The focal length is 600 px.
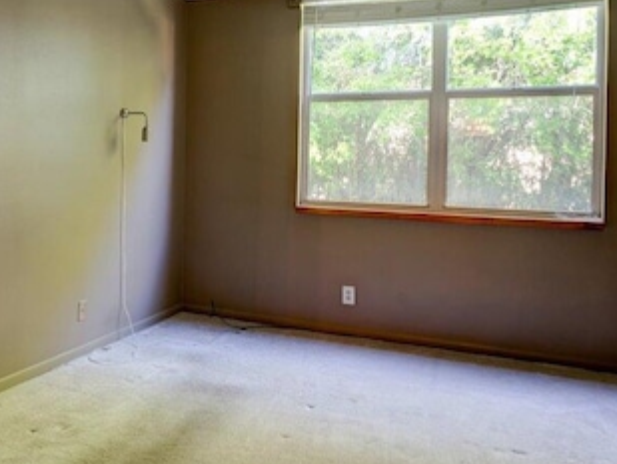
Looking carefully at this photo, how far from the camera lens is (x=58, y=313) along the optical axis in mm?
3233

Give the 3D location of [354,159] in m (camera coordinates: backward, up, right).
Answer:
(-4.34, 0.52, 0.29)

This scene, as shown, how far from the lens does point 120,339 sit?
12.6 ft

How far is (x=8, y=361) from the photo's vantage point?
288cm

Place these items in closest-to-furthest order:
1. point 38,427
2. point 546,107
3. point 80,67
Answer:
point 38,427
point 80,67
point 546,107

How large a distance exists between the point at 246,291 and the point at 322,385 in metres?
1.36

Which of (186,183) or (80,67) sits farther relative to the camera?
(186,183)

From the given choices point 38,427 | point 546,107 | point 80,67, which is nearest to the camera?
point 38,427

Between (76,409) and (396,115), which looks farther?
(396,115)

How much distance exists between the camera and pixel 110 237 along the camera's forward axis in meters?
3.68

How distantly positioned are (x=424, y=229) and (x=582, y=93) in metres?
1.22

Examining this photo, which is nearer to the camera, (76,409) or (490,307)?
(76,409)

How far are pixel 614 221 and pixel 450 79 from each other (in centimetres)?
124

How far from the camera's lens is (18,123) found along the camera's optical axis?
9.16 ft

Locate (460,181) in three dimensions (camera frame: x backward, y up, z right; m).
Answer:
(-4.16, 0.35, 0.94)

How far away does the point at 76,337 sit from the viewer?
3409 mm

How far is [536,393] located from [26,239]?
2773 millimetres

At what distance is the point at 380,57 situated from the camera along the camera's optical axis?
4.22 meters

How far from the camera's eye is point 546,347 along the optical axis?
411cm

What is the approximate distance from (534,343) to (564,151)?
46.4 inches

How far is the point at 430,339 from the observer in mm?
4272

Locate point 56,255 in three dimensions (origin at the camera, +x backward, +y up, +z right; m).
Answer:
(-3.17, -0.13, -1.40)

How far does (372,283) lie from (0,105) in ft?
8.82
